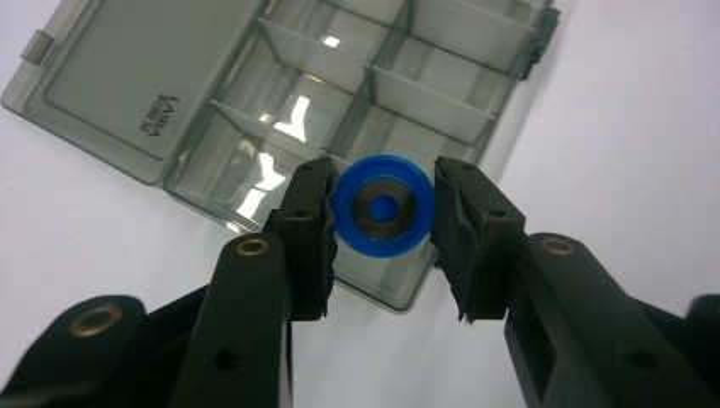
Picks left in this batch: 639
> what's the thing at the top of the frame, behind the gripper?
It's a clear grey plastic compartment box with its lid open.
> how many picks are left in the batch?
639 picks
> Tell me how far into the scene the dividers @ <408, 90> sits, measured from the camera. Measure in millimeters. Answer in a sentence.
It's 184 mm away.
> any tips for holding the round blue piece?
Grip it gently by its outer edge and keep it centred between the jaws
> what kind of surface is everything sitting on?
A plain white surface
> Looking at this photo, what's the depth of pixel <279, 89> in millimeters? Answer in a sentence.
That's 224 mm.
